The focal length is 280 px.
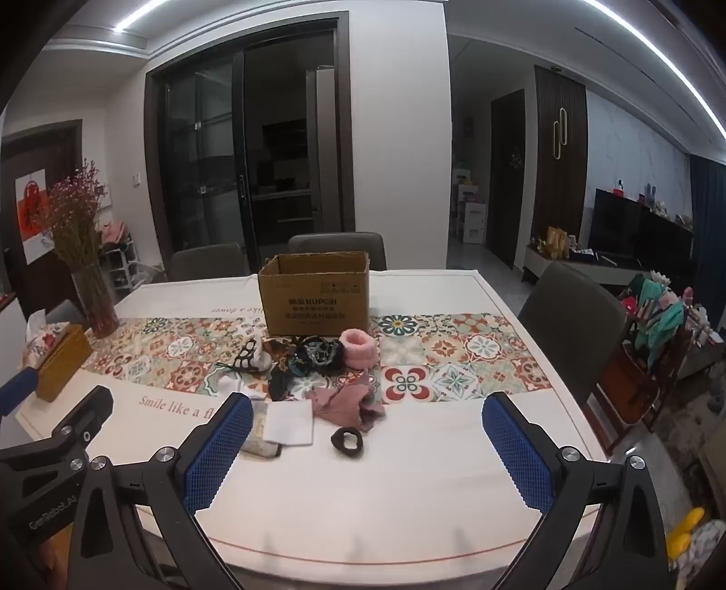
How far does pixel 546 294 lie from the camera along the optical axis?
0.702 m

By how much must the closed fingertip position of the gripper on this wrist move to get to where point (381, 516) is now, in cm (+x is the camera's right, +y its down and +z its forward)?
(1.7, 21.6, 15.2)

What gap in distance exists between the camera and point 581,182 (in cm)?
200.6

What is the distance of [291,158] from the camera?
3.338 m

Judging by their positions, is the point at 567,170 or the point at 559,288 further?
the point at 567,170

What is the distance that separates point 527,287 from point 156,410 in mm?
2932

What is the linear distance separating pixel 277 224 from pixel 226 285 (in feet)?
9.650

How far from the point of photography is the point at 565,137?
1.736 m

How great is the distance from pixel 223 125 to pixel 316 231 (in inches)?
42.15

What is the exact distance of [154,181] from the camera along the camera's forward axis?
58.05 inches

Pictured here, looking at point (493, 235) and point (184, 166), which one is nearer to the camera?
point (184, 166)

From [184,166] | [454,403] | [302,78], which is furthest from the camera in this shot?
[302,78]

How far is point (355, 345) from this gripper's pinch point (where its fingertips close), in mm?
380

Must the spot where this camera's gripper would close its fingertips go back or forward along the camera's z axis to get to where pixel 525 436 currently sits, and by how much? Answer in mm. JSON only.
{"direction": "back", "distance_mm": 55}

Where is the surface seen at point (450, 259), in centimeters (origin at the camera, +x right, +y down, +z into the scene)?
(97.7, -62.7, 314.6)

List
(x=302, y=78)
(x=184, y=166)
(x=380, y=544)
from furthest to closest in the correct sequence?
(x=302, y=78), (x=184, y=166), (x=380, y=544)

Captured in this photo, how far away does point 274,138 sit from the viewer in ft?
10.240

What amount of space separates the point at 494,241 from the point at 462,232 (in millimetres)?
502

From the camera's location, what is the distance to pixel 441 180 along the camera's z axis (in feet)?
4.957

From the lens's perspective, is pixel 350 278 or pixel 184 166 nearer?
pixel 350 278

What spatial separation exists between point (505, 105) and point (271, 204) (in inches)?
128.38

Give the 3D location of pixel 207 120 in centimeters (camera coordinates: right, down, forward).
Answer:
(-110.6, -133.2, 135.9)

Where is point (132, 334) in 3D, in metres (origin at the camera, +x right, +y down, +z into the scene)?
(-0.725, 0.066, 0.636)

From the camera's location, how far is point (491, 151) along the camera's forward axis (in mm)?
3072

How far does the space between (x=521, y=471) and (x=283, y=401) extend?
42.2 cm

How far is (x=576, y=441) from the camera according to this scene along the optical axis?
0.329 m

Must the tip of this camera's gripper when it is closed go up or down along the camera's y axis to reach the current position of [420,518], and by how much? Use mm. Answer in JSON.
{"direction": "down", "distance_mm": 218}
